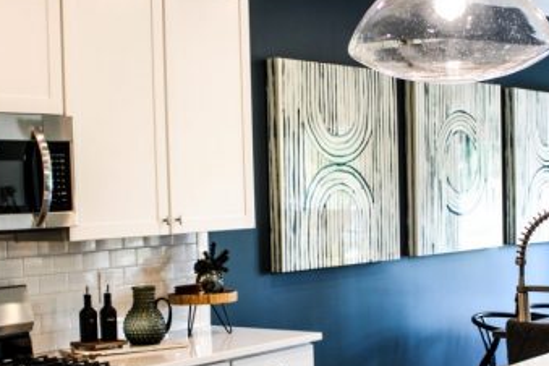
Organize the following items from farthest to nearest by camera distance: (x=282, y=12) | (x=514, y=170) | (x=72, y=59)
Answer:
(x=514, y=170) → (x=282, y=12) → (x=72, y=59)

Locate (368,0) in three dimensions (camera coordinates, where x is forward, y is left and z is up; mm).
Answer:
(6090, -521, 1004)

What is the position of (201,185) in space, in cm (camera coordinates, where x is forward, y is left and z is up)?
(442, 30, -1)

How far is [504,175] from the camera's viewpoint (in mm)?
7082

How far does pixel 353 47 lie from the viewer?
2.56 m

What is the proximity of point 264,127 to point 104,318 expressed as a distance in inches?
57.7

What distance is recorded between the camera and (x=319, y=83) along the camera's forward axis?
548 cm

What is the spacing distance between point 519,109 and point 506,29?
4.97 m

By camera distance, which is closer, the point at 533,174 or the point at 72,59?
the point at 72,59

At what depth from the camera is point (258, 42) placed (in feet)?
17.2

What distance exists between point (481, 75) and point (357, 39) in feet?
1.10

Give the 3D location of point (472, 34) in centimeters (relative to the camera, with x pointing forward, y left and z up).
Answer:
(238, -43, 32)

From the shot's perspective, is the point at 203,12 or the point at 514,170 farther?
the point at 514,170

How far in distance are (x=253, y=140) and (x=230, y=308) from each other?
2.63 feet

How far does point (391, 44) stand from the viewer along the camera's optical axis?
2.46m

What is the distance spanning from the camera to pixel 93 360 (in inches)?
154

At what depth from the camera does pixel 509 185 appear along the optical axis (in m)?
7.09

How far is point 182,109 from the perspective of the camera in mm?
4346

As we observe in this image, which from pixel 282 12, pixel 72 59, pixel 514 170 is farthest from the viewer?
pixel 514 170

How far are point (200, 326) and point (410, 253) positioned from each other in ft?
5.98

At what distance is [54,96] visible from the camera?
387cm

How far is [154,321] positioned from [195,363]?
352 millimetres

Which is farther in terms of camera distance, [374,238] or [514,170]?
[514,170]
